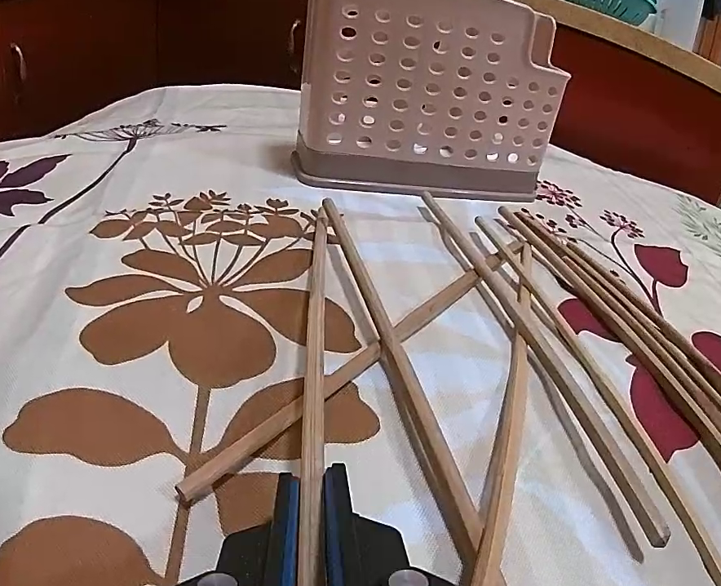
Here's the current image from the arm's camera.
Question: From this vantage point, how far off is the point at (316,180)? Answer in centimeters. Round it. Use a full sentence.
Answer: Along the camera's viewing axis, the point at (316,180) is 33 cm out.

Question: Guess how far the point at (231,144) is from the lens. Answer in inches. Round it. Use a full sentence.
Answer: The range from the camera to the point at (231,144) is 15 in.

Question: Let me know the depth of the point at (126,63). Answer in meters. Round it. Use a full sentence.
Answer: Along the camera's viewing axis, the point at (126,63) is 0.85 m out.

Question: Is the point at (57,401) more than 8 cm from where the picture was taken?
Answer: Yep

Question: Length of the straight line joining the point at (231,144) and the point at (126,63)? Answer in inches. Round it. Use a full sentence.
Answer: Between the point at (231,144) and the point at (126,63), the distance is 27 in.

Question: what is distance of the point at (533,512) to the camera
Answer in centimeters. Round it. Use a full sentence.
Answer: From where the picture was taken, the point at (533,512) is about 15 cm away.

